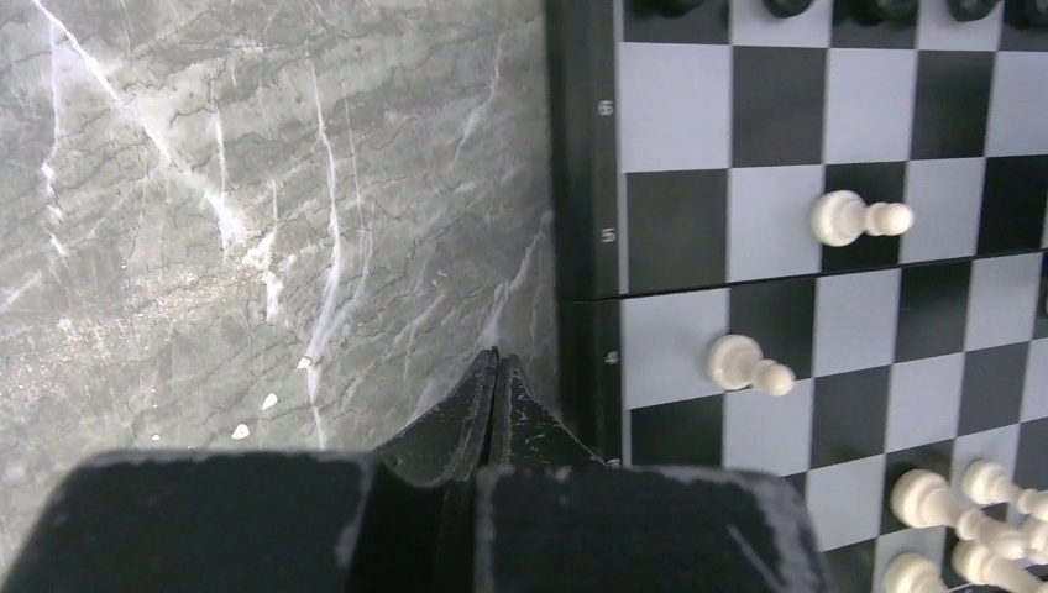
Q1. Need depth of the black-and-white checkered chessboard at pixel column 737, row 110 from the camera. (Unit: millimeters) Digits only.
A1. 141

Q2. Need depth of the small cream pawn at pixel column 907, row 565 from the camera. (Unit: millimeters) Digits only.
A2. 177

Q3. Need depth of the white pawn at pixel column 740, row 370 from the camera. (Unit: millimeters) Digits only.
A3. 147

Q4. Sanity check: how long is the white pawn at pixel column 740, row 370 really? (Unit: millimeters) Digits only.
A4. 22

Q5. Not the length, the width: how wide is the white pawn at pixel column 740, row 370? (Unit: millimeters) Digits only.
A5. 13

